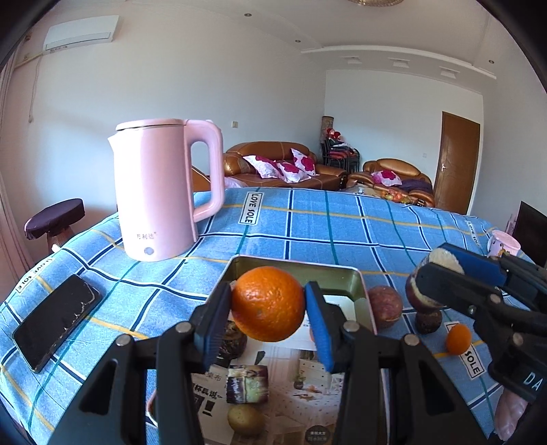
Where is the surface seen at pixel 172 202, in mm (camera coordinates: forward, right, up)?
(289, -143, 47)

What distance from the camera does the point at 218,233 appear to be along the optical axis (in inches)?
14.80

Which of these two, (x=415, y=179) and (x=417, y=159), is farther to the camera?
(x=417, y=159)

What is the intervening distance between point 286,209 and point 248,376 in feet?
1.107

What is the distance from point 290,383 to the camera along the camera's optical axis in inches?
5.63

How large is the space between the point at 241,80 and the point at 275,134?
3.526 ft

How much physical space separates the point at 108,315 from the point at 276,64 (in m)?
3.746

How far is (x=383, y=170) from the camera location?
3.174 meters

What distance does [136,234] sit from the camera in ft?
0.905

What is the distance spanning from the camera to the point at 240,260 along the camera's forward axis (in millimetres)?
244

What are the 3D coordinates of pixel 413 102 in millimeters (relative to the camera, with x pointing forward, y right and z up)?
(2717, 2841, 2574)

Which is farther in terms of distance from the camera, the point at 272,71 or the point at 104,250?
the point at 272,71

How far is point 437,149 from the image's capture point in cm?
275.8

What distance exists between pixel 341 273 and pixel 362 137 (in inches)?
173.66

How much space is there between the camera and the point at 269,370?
155mm

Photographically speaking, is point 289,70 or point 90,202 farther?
point 289,70

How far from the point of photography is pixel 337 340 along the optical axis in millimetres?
70

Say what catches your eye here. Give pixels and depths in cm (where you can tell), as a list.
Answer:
- phone [56, 322]
- reddish-purple fruit [385, 303]: 18.0 cm
- pink kettle [161, 188]: 26.9 cm
- metal tray [291, 269]
- dark round fruit [232, 342]: 15.9 cm
- small brownish fruit [245, 419]
